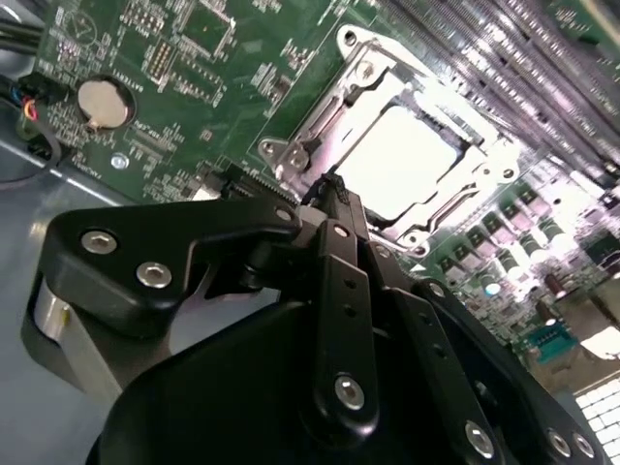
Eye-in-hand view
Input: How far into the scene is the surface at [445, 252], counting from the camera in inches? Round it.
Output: 8 in
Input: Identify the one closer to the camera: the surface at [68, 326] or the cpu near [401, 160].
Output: the surface at [68, 326]
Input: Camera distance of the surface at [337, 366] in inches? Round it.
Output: 3 in
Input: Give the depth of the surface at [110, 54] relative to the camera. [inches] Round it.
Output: 6 in
